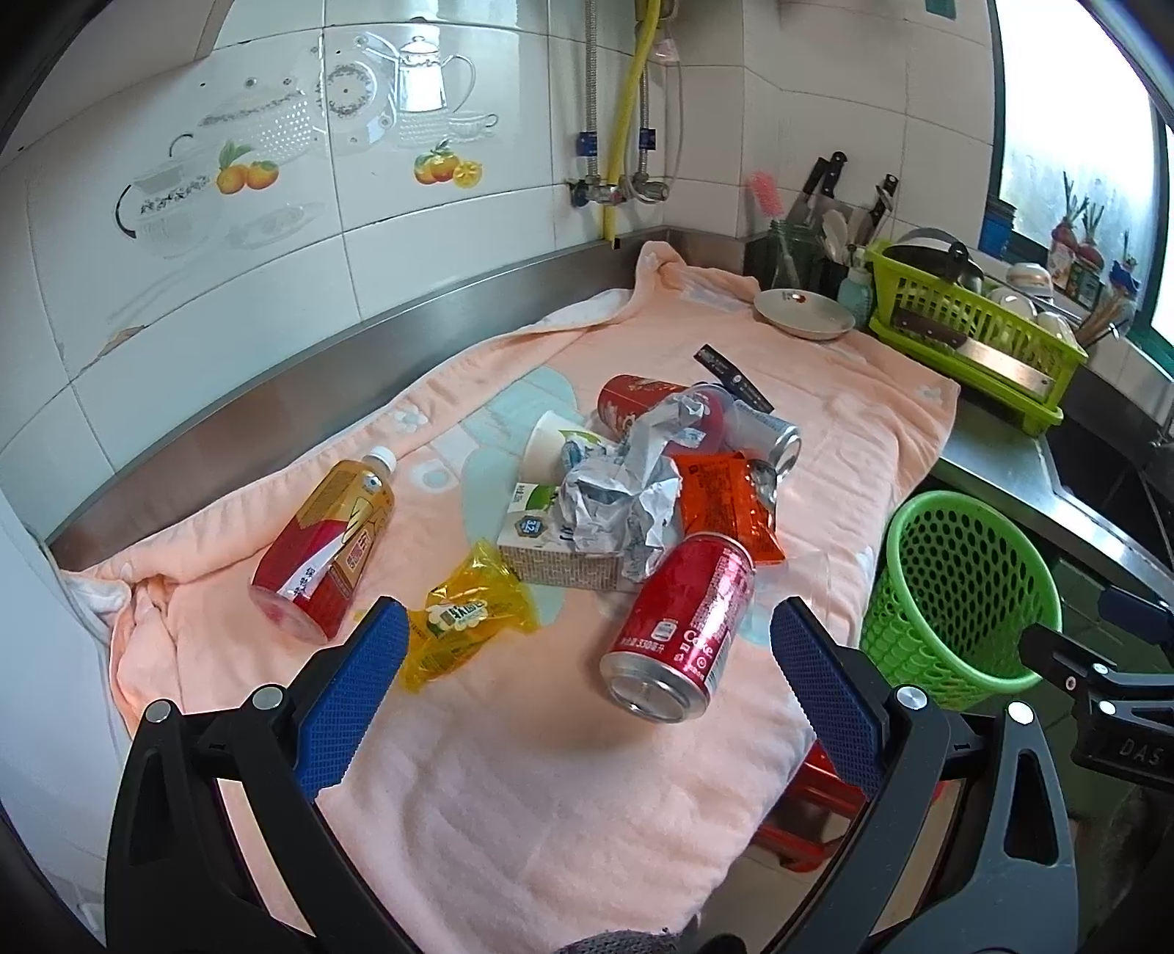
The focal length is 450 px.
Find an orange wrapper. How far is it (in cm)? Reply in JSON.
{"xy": [719, 498], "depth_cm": 33.2}
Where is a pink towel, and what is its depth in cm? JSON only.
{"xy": [507, 809], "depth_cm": 19.8}
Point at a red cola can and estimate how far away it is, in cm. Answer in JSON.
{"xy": [662, 667], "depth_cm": 20.7}
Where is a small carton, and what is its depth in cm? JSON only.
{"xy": [536, 544], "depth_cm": 29.6}
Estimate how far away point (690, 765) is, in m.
0.22
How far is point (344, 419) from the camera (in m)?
0.45
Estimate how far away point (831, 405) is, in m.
0.49
